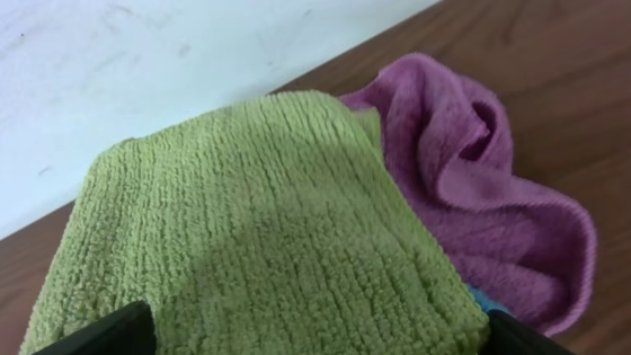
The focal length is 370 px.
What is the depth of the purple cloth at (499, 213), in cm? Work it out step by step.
True size ≈ 14.7 cm
Opposite edges: (384, 68), (580, 315)
Apparent size = sqrt((580 - 384)^2 + (315 - 68)^2) = 315 px
Depth = focal length * true size / apparent size = 370 * 14.7 / 315 = 17.3 cm
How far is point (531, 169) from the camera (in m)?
0.208
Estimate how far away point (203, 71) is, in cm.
29.0
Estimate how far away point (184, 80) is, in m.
0.292
